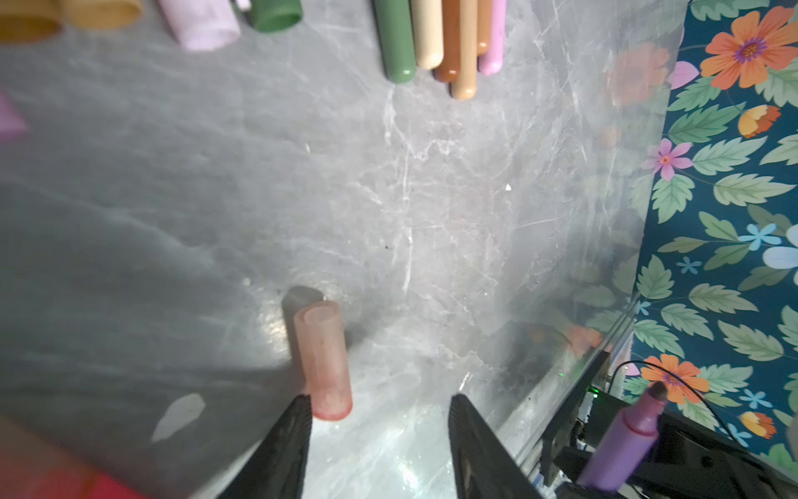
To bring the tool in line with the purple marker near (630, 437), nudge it right.
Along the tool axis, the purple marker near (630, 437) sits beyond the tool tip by 20 millimetres.
